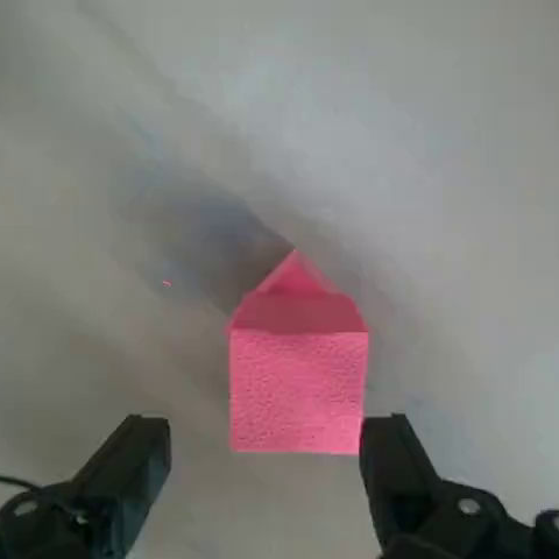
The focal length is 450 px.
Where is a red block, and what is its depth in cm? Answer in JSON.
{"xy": [297, 332], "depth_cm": 19.4}
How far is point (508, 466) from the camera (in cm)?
34.1
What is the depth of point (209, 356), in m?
0.321
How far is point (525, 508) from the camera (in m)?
0.349
